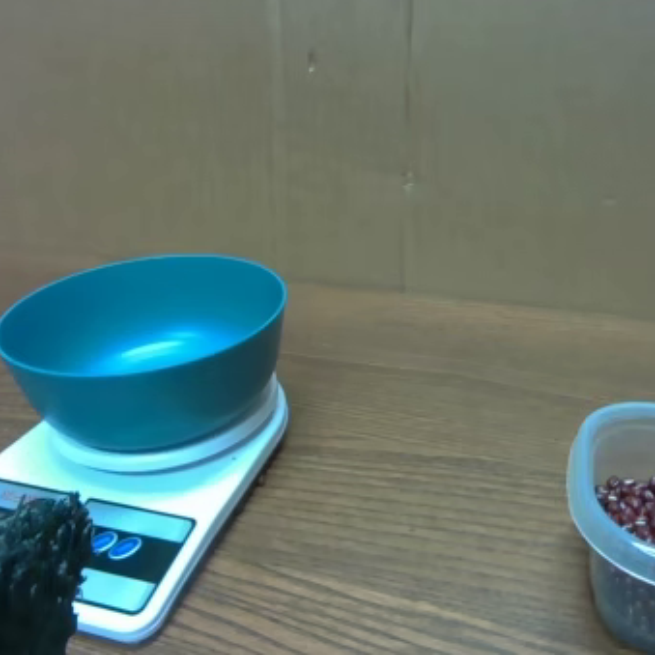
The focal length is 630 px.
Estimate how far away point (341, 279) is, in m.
0.680
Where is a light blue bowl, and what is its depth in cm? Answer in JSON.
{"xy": [140, 344], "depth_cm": 44.8}
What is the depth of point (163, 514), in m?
0.331
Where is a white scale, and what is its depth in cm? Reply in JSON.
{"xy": [161, 497], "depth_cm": 34.2}
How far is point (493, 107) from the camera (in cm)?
56.9
